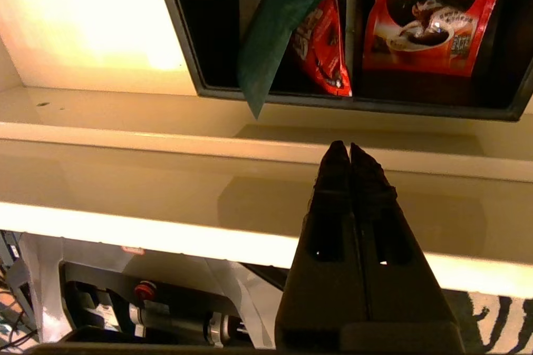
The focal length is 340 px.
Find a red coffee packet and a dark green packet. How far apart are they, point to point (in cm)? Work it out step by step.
Red coffee packet: pixel (428, 17), depth ≈ 16.2 cm
Dark green packet: pixel (290, 0), depth ≈ 14.8 cm
Gap across the image ≈ 6.6 cm
Depth gap = 16.2 - 14.8 = 1.4 cm
Straight-line distance = √(gap across the image² + depth gap²) = √(6.6² + 1.4²) = 6.7 cm
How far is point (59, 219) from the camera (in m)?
0.152
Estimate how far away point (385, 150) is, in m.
0.170
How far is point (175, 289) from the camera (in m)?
0.452
